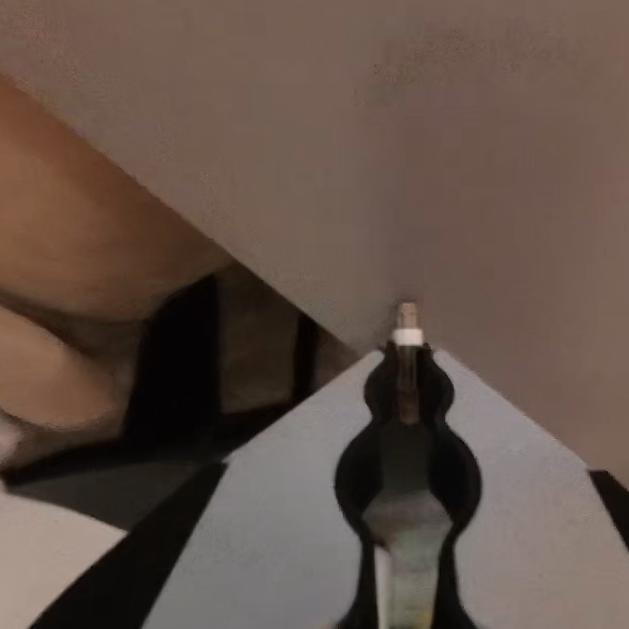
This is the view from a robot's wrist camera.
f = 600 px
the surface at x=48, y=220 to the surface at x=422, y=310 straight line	107mm.
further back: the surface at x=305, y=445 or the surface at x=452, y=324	The surface at x=452, y=324.
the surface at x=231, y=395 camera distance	331mm.
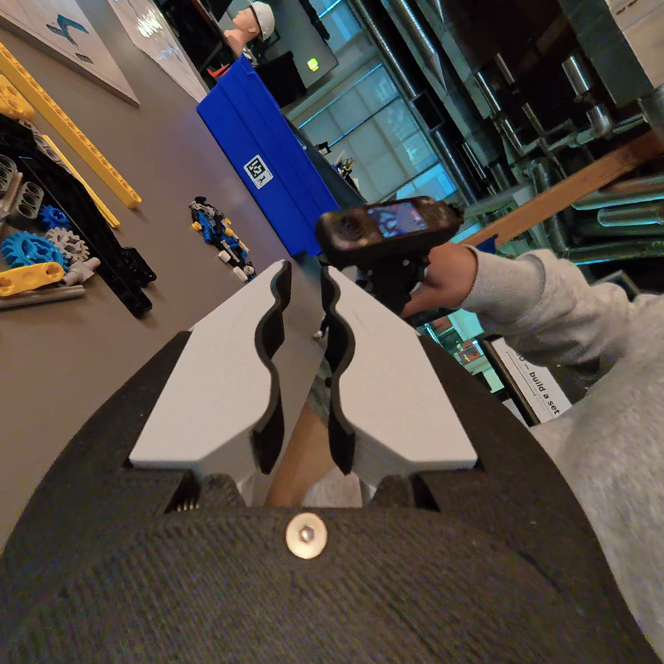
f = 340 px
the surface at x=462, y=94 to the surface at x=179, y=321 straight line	5486mm.
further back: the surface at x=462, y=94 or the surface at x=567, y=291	The surface at x=462, y=94.
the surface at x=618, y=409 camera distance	257mm.
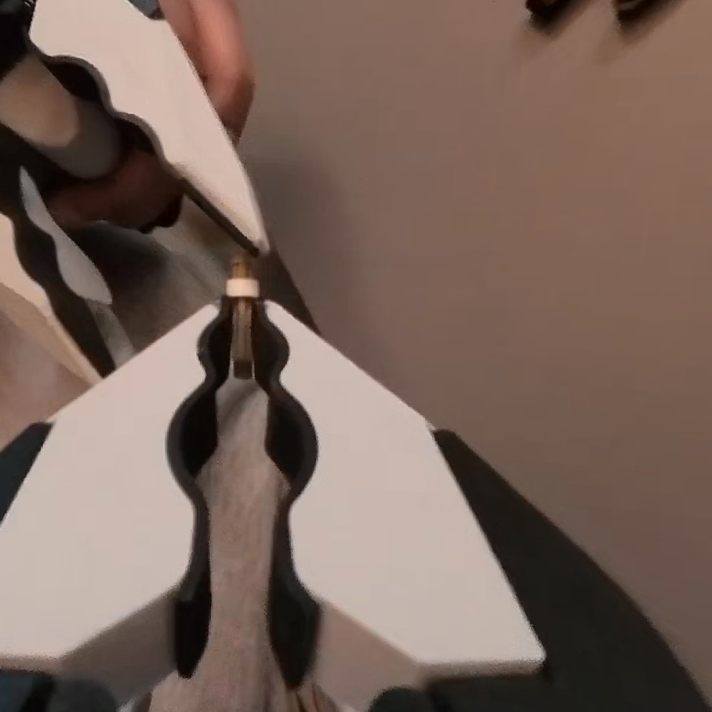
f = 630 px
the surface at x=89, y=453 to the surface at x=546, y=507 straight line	156mm.
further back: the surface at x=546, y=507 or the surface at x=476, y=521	The surface at x=546, y=507.
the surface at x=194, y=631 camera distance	72mm.
